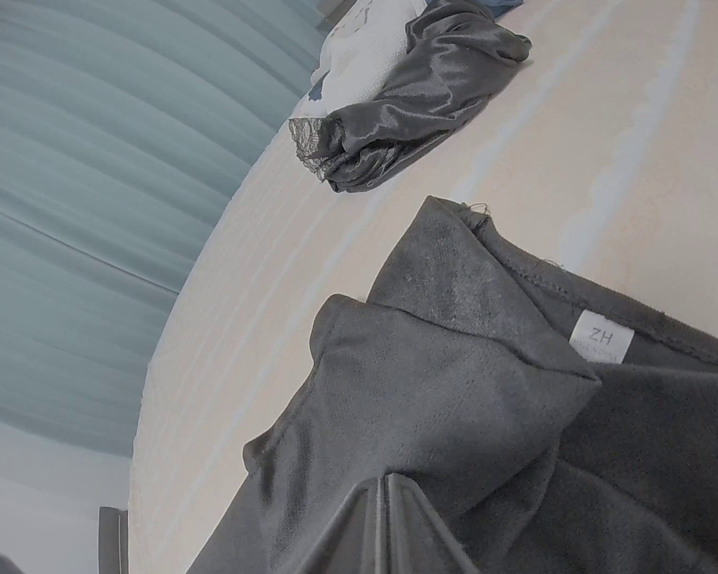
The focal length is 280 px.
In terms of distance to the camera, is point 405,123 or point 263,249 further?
point 263,249

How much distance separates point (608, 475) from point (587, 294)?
0.205 feet

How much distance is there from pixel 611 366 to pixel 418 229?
0.106 m

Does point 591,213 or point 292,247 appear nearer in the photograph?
point 591,213

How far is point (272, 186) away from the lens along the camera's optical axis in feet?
1.778

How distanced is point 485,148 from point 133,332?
179.4cm

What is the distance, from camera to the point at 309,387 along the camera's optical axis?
16.1 centimetres

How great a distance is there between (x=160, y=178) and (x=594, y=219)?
1.510 metres

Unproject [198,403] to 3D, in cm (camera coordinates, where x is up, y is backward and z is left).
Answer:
(-15.5, -34.0, 22.8)

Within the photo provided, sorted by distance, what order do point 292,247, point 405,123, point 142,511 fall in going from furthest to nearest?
point 142,511 > point 292,247 > point 405,123

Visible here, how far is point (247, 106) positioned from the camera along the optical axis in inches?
45.12

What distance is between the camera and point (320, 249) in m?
0.253

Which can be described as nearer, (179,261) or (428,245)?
(428,245)

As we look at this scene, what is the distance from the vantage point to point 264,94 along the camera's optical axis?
3.778ft

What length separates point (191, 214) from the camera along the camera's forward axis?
1.241m

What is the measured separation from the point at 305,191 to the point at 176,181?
116.3 cm

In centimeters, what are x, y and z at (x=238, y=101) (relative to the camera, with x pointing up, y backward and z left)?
(85.1, -112.2, 54.0)

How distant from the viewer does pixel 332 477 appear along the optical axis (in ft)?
0.385

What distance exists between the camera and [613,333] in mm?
72

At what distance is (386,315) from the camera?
139 millimetres

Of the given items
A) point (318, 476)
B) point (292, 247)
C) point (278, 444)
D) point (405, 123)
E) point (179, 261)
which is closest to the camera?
point (318, 476)

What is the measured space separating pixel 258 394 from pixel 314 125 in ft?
0.780

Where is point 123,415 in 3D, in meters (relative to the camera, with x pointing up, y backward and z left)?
(-0.793, -1.449, 1.635)
